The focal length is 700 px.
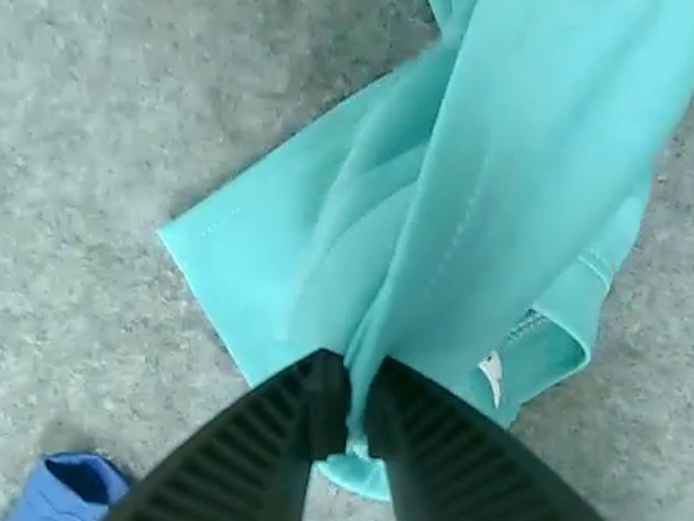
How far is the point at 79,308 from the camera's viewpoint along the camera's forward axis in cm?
28.0

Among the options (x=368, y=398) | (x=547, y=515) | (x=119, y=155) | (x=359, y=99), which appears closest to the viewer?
(x=547, y=515)

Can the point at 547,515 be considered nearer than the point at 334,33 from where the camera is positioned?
Yes

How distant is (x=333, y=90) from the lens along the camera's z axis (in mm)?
248

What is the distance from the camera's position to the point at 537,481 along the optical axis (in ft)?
0.305

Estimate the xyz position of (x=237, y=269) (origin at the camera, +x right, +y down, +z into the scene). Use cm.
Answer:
(-4.0, 0.3, 26.1)

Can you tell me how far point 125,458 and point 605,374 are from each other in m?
0.188

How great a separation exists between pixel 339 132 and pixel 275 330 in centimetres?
7.8

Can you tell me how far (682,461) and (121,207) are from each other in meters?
0.226

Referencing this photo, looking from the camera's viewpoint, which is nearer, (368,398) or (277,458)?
(277,458)

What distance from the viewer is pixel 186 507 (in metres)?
0.092

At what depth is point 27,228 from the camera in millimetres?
279

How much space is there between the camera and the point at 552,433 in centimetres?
25.2

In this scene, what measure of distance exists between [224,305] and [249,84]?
82mm

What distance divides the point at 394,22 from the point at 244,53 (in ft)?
0.180

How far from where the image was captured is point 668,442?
0.802 feet

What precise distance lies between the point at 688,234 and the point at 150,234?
0.195m

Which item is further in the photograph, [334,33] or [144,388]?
[144,388]

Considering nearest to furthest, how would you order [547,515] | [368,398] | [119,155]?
[547,515]
[368,398]
[119,155]

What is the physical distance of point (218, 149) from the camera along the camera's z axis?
0.259 m

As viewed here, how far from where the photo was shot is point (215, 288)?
26.4cm

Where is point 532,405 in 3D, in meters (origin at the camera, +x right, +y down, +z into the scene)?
(0.068, 0.053, 0.252)

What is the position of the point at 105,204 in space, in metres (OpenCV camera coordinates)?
(-0.091, -0.021, 0.271)
